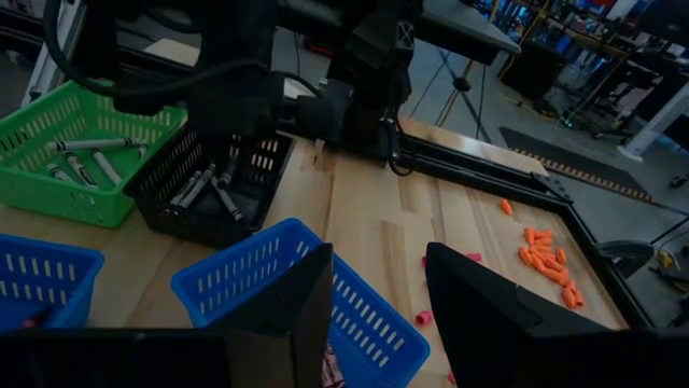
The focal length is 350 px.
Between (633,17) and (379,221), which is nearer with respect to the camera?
(379,221)

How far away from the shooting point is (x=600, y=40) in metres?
3.555

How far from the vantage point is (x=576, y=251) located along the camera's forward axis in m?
0.513

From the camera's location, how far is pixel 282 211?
38.6cm

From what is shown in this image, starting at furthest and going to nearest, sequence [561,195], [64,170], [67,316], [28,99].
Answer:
[561,195], [28,99], [64,170], [67,316]

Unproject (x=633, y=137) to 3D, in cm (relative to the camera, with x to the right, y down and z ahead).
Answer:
(296.4, -60.9, 359.0)

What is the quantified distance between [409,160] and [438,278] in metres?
0.447

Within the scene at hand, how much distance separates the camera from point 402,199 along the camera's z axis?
1.545 feet

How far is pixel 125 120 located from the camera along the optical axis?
1.244 feet

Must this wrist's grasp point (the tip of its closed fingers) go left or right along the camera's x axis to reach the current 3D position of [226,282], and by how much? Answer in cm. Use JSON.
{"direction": "left", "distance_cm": 10.4}

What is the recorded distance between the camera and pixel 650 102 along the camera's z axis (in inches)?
138.51

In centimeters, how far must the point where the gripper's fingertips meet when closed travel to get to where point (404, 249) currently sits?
30.1

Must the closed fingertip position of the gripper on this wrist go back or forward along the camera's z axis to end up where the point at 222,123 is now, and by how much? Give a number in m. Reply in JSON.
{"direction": "forward", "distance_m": 0.155}

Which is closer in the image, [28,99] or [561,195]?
[28,99]

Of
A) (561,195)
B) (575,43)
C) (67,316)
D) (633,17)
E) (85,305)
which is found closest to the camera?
(67,316)

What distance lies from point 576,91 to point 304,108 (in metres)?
4.566

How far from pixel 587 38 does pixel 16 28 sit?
14.865 ft

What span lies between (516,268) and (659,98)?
14.197 ft

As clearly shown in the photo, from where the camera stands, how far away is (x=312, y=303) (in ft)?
0.240

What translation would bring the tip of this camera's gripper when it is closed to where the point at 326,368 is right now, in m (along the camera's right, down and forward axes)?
(-0.026, 0.111, 0.153)

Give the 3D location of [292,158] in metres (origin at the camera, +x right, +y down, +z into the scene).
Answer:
(-0.073, -0.049, 0.463)

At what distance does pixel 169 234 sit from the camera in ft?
1.024

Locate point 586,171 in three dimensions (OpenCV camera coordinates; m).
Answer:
(2.083, -0.212, 3.031)

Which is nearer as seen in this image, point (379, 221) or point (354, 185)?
point (379, 221)

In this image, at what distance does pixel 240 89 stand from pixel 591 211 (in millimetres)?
2920

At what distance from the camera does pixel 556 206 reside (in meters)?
0.572

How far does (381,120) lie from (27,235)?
1.372 feet
